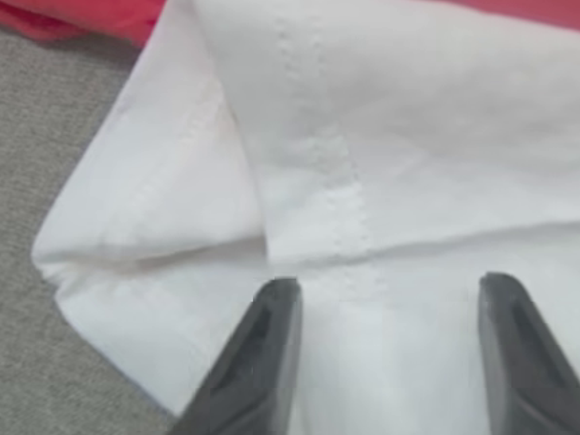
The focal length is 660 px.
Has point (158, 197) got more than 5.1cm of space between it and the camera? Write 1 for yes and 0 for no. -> 1
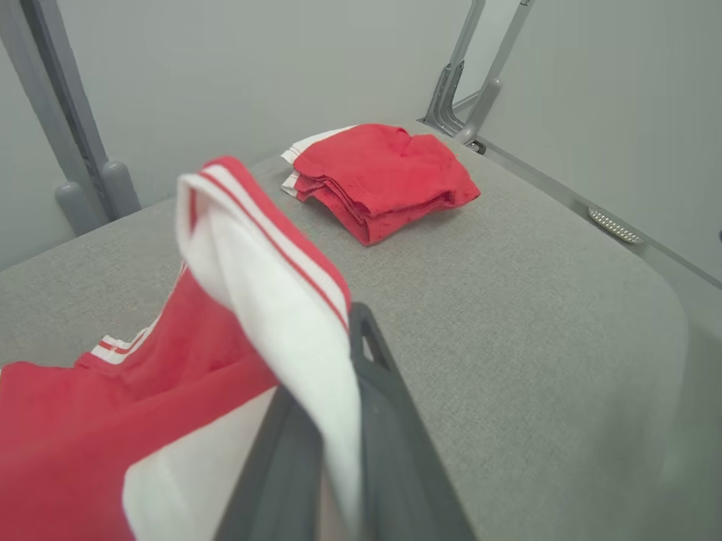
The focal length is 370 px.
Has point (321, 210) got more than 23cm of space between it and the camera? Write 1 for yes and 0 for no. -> 1
